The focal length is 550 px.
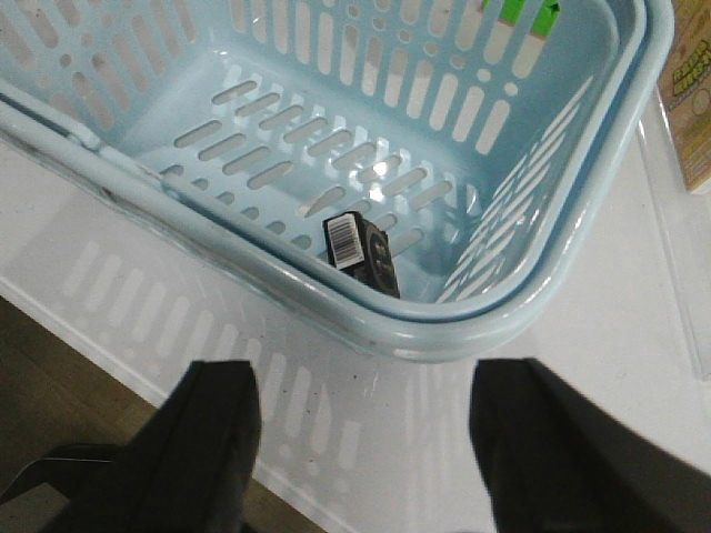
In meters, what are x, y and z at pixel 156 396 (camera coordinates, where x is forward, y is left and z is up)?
(0.348, 0.124, -0.091)

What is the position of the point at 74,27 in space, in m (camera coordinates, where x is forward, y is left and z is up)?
(0.327, 0.164, 0.134)

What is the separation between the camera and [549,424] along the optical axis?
0.298 ft

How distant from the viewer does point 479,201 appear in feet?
1.326

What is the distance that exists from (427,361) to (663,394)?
0.260 meters

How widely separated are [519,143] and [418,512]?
9.37 inches

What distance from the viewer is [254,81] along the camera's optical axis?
43.6 cm

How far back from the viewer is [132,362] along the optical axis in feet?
1.162

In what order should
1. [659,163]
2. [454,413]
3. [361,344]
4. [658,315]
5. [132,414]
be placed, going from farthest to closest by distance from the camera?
[132,414], [659,163], [658,315], [454,413], [361,344]

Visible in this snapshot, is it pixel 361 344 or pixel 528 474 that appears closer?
pixel 528 474

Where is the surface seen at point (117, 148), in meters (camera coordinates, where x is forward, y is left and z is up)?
(0.399, 0.170, 0.076)

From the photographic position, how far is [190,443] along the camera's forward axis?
8.6 cm

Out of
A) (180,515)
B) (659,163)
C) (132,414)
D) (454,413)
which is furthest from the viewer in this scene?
(132,414)

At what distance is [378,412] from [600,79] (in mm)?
228

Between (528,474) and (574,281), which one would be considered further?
(574,281)

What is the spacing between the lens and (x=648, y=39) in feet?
0.784

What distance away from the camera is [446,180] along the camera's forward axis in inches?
16.23

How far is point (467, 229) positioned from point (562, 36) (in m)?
0.146

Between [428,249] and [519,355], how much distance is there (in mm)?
95

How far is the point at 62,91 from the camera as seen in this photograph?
0.340 m

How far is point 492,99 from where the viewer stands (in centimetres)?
35.2

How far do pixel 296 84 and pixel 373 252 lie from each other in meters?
0.176

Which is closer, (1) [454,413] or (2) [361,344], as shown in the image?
(2) [361,344]
